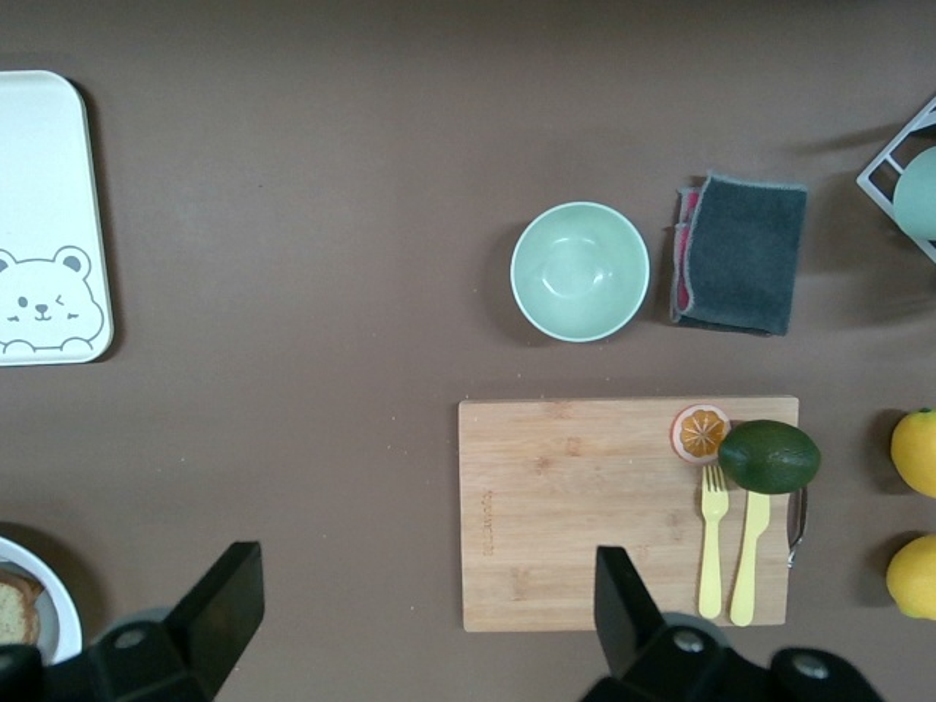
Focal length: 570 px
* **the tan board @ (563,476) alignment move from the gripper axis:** right: 10 cm; down: 10 cm
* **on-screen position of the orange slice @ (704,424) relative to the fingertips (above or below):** above
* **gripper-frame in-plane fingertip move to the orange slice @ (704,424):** right: 24 cm; down: 5 cm
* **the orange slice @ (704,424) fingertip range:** 44 cm
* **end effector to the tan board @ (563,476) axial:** 37 cm
